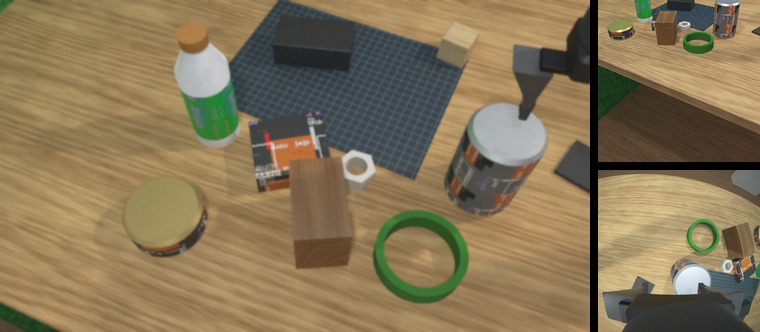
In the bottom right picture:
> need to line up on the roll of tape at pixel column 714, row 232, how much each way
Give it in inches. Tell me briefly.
Just 5.1 inches to the right and 4.1 inches up.
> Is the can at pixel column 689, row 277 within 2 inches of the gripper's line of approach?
Yes
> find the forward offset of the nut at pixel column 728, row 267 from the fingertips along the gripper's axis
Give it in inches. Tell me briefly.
That'd be 5.4 inches.
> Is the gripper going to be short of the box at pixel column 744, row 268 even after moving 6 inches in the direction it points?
No
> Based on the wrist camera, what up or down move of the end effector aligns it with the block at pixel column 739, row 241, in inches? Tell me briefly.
Just 3.0 inches up.
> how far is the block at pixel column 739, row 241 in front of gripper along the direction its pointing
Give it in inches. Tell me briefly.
The block at pixel column 739, row 241 is 3.0 inches ahead.
